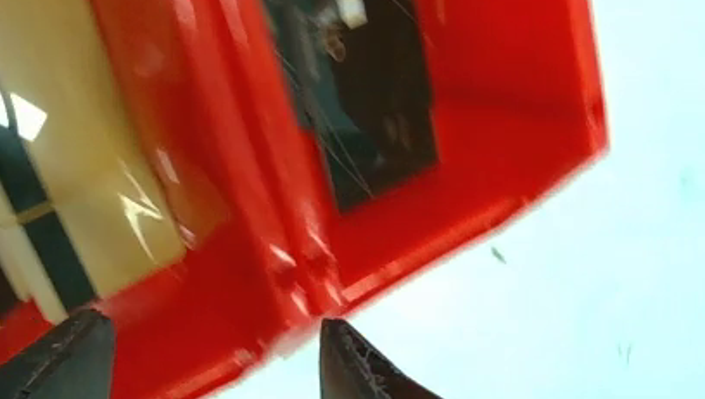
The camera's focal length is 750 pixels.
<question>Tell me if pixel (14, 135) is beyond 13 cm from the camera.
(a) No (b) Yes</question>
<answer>(b) Yes</answer>
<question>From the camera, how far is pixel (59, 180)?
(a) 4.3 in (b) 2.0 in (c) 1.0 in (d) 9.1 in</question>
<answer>(d) 9.1 in</answer>
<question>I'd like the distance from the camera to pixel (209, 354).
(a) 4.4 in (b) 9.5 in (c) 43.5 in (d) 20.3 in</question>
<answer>(b) 9.5 in</answer>
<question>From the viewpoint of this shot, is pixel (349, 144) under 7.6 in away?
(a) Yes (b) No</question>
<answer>(b) No</answer>
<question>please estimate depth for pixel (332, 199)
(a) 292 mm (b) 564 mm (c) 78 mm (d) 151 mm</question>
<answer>(a) 292 mm</answer>
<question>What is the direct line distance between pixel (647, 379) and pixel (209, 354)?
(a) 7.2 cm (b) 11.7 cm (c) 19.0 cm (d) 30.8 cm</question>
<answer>(d) 30.8 cm</answer>
